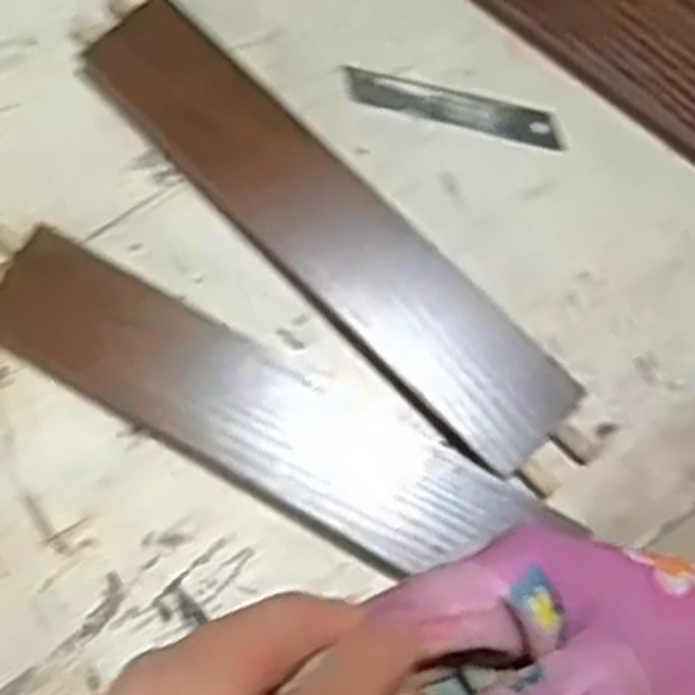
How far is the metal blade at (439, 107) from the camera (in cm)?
50.2
